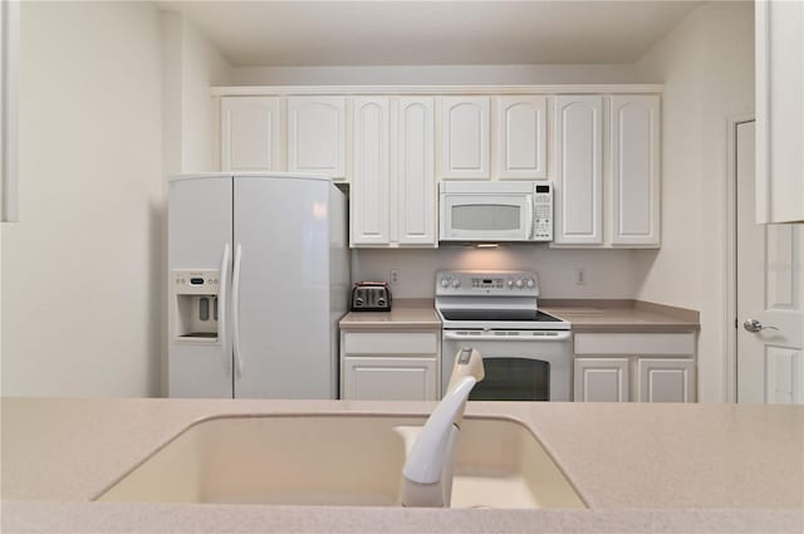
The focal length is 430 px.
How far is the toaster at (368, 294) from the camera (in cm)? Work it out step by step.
Edges: (351, 297), (391, 296)
Real size ≈ 27.9 cm
Size in pixels = √((391 − 351)² + (297 − 296)²) = 40 px
Depth = focal length × real size / size in pixels = 430 × 27.9 / 40 = 299.9 cm
